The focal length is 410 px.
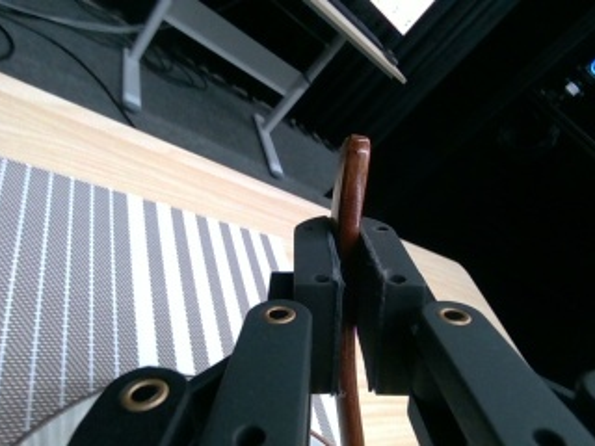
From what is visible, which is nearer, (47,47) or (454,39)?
(47,47)

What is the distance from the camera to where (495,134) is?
5.489 ft

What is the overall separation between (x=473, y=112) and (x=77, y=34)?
170.4 cm

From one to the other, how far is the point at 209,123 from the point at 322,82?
3.036 feet

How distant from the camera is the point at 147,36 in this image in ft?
5.848

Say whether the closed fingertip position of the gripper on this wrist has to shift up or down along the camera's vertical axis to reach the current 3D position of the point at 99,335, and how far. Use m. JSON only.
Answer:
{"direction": "down", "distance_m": 0.053}

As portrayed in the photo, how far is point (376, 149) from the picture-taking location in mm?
1782

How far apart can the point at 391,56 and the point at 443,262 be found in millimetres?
1437

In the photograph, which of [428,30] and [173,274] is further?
[428,30]

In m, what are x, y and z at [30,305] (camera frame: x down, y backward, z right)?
(0.042, -0.207, -0.136)

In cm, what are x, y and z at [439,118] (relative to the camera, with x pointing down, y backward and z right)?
(-44.3, -168.9, 60.1)

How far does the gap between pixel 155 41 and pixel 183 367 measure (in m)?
2.293

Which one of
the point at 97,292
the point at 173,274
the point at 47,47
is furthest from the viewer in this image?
the point at 47,47

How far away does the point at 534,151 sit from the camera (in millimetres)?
1552

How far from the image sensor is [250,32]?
2.195 m

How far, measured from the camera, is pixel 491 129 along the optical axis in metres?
1.653

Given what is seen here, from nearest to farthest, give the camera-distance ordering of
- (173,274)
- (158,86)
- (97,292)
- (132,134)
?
(97,292) → (173,274) → (132,134) → (158,86)

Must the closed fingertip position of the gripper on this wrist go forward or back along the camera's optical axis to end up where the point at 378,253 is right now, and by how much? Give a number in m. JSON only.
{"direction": "back", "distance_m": 0.026}

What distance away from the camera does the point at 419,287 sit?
0.248 feet

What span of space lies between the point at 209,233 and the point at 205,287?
0.058 metres

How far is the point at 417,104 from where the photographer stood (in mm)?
1691

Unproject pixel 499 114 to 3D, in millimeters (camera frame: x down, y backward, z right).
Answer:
(-438, -1601, 812)

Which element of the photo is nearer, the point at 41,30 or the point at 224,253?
the point at 224,253

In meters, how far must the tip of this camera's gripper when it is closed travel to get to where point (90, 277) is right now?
0.185

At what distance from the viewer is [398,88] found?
2.622 m

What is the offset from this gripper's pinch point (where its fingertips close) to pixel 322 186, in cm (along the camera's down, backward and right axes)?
(-22.1, -227.1, 13.8)

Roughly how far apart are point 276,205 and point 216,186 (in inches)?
3.03
